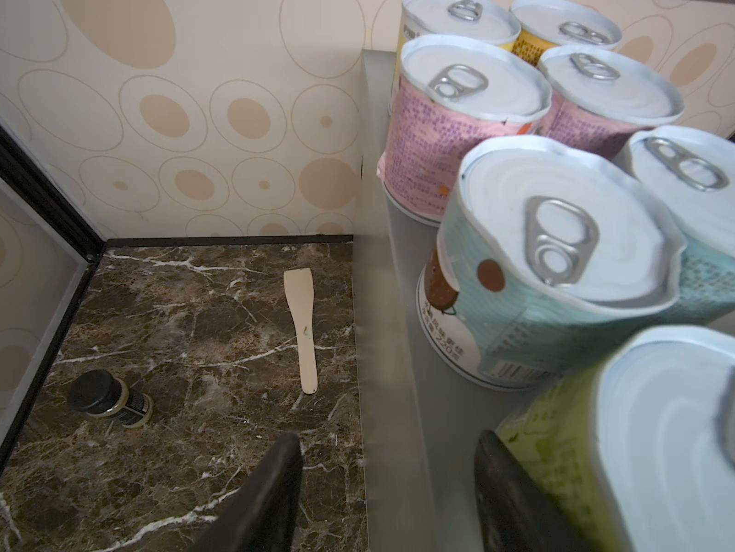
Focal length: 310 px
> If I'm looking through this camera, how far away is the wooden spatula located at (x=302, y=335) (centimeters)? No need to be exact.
51
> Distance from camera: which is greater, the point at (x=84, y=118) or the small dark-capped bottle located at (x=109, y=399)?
point at (x=84, y=118)
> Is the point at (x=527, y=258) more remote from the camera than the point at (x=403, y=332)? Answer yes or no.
no
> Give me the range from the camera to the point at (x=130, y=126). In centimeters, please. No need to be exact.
46
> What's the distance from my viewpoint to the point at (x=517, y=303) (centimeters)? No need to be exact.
9
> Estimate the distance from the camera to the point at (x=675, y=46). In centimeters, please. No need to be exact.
42
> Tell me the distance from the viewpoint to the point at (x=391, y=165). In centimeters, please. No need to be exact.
17
